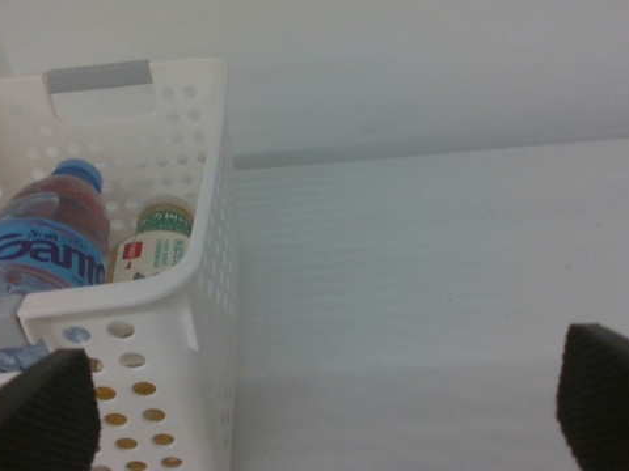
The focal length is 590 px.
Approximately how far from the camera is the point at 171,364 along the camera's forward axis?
0.227 meters

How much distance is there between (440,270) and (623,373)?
13.86 inches

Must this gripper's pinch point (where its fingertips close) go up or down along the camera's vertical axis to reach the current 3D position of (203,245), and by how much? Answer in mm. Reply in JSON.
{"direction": "up", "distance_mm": 26}

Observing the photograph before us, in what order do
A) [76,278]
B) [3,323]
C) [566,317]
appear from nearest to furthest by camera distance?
1. [3,323]
2. [76,278]
3. [566,317]

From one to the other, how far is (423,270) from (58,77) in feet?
0.953

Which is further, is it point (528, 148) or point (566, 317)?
point (528, 148)

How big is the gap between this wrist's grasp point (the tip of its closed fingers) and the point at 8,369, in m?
0.172

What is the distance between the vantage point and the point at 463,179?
1.810 feet

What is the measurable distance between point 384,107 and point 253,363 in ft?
1.064

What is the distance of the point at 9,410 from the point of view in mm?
86

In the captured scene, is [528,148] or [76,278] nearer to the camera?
[76,278]

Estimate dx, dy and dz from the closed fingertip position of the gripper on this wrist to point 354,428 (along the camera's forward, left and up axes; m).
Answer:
(0.214, -0.020, -0.079)

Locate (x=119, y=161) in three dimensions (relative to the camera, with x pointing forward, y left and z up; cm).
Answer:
(43.5, 14.3, 5.4)

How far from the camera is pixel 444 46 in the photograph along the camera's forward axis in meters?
0.564

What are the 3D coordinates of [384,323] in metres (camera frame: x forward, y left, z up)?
(0.400, -0.047, -0.060)

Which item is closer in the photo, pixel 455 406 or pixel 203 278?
pixel 203 278

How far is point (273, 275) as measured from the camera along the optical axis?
1.502 ft

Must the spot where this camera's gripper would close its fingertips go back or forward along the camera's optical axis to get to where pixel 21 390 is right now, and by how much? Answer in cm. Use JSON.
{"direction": "back", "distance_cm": 2.7}

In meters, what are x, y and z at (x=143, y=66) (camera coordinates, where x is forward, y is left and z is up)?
(0.399, 0.115, 0.114)

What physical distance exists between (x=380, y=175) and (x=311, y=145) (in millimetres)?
93

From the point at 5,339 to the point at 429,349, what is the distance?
25.1 centimetres

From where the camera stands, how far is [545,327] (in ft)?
1.241

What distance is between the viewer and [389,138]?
24.41 inches

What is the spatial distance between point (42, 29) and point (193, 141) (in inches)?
9.35

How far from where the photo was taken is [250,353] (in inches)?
15.29

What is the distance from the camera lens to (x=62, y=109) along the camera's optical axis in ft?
1.385

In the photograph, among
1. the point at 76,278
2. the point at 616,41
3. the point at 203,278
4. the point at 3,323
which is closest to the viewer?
the point at 3,323
